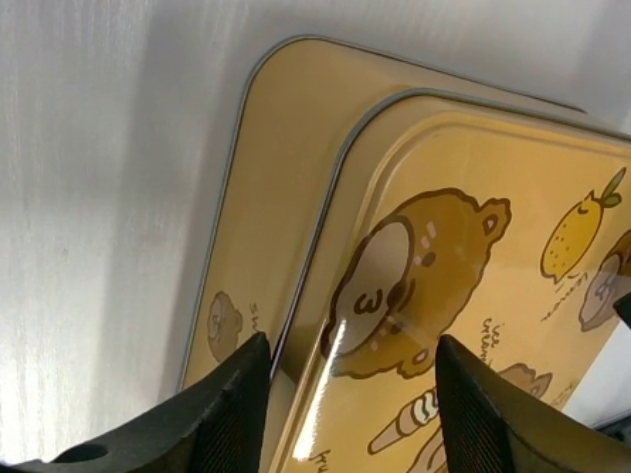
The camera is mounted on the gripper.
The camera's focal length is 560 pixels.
the spot at (210,358) depth estimate: 18.5 centimetres
farthest of the spot at (80,153) and the spot at (54,441): The spot at (54,441)
range to the spot at (118,208): 16.2 centimetres
